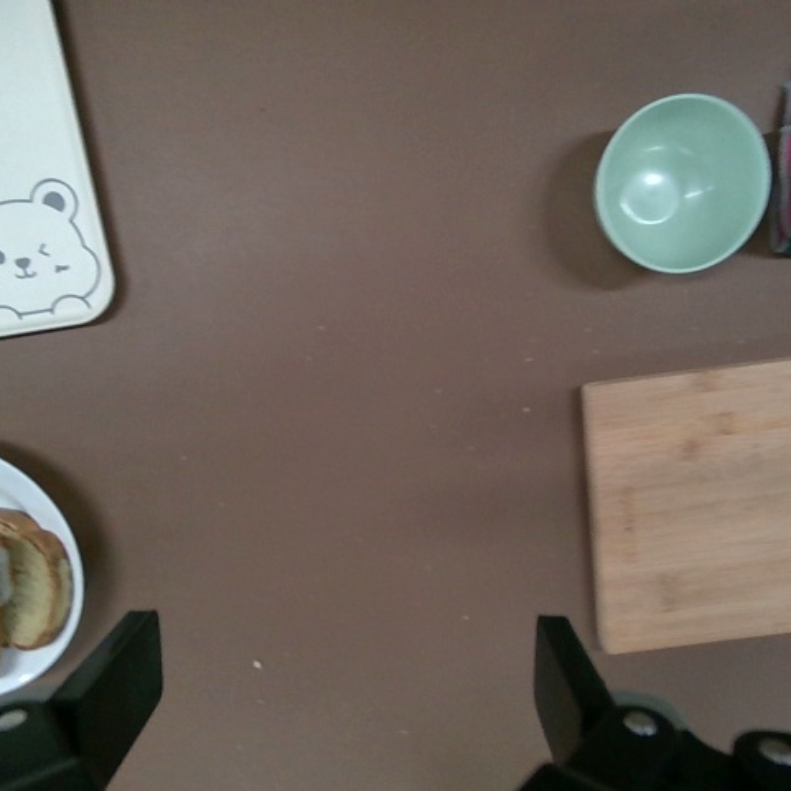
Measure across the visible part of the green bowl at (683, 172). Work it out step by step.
Real size: about 12.1 cm
Opposite edges: (683, 94), (683, 272)
Size in pixels = 272 - 94 = 178 px
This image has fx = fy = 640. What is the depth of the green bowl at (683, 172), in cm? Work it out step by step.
Distance = focal length * real size / size in pixels = 640 * 12.1 / 178 = 43.5 cm
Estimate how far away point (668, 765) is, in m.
0.096
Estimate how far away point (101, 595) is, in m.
0.550
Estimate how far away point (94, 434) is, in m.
0.524
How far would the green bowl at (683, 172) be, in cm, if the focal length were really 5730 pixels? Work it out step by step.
Distance = focal length * real size / size in pixels = 5730 * 12.1 / 178 = 389.5 cm
